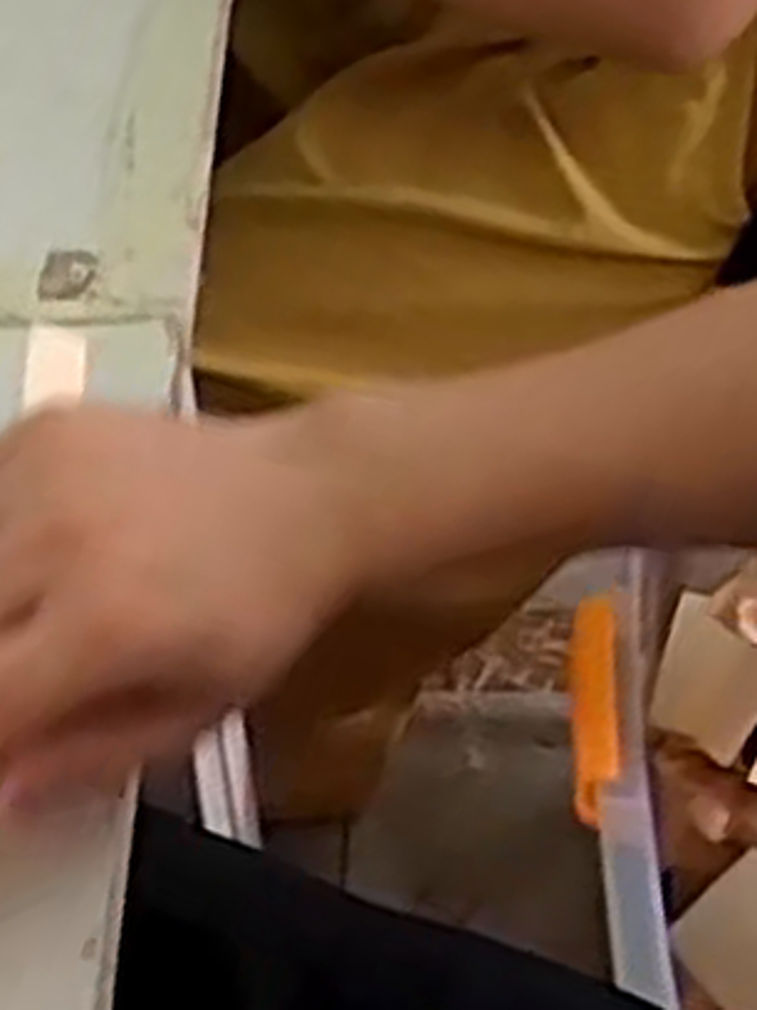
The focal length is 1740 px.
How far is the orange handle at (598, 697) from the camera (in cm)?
84.5
